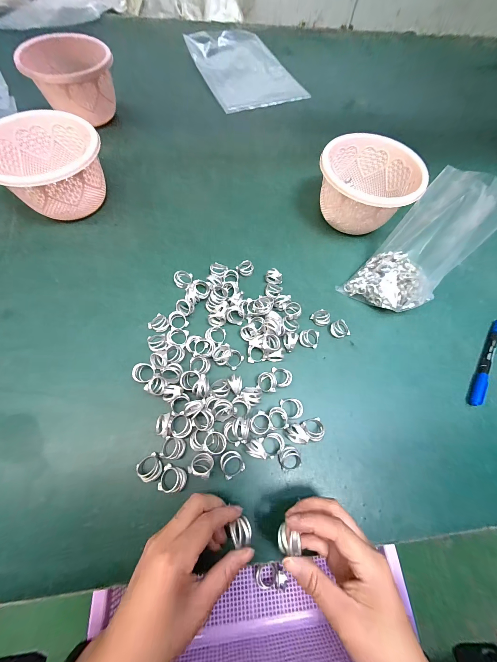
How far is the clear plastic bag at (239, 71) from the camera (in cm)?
59.1
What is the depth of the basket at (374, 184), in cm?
38.2
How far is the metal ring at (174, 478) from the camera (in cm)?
24.3
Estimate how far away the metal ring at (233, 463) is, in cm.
25.2
